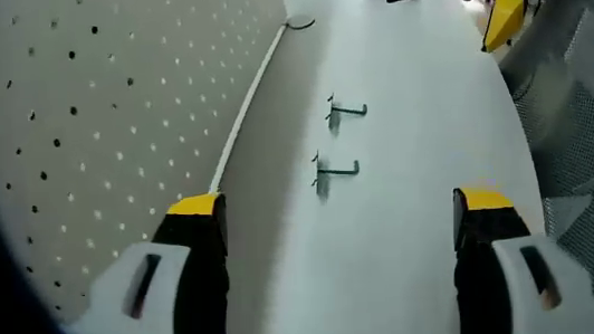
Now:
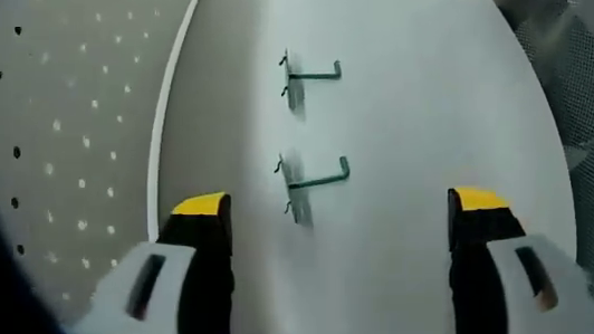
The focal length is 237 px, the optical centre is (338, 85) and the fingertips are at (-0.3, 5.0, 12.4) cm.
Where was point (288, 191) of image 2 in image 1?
[317, 173]
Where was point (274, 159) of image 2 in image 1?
[313, 154]
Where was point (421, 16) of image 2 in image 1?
[433, 78]
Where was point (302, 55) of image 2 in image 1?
[343, 97]
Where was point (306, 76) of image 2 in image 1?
[343, 110]
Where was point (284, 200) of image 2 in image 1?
[313, 177]
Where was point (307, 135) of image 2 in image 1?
[337, 144]
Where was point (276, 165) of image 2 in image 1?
[313, 157]
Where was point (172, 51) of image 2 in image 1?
[250, 89]
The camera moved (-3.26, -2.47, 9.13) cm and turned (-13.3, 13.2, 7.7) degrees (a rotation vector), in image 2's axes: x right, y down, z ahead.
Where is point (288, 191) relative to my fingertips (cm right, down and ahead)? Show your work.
In image 1: (317, 173)
Lens distortion: small
Without the rotation = (317, 173) rotated by (13.3, -13.2, -7.7) degrees = (271, 122)
Parallax in y = 122 − 191 = -69 px
Pixels from centre = 122 − 85 = 37 px
Depth = (focal length × move down − pixels from centre × move ahead) / parallax = (237 × (-2.47) − 37 × 9.13) / (-69) = (-585.39 − 337.81) / (-69) = -923.2 / (-69) = 13.4 cm
Right of the camera ≈ -3.1 cm
Down from the camera ≈ 6.6 cm
Offset = (right, down, depth) − fingertips = (-3.1, 6.6, 13.4) − (-0.3, 5.0, 12.4) = (-2.8, 1.6, 1.0) cm
Between the fingers? maybe
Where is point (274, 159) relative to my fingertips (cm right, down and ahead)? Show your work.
In image 1: (313, 154)
Lens distortion: small
Without the rotation = (313, 154) rotated by (13.3, -13.2, -7.7) degrees = (264, 105)
Parallax in y = 105 − 159 = -54 px
Pixels from centre = 105 − 85 = 20 px
Depth = (focal length × move down − pixels from centre × move ahead) / parallax = (237 × (-2.47) − 20 × 9.13) / (-54) = (-585.39 − 182.6) / (-54) = -767.99 / (-54) = 14.2 cm
Right of the camera ≈ -4.1 cm
Down from the camera ≈ 4.7 cm
Offset = (right, down, depth) − fingertips = (-4.1, 4.7, 14.2) − (-0.3, 5.0, 12.4) = (-3.8, -0.3, 1.8) cm
Between the fingers? no
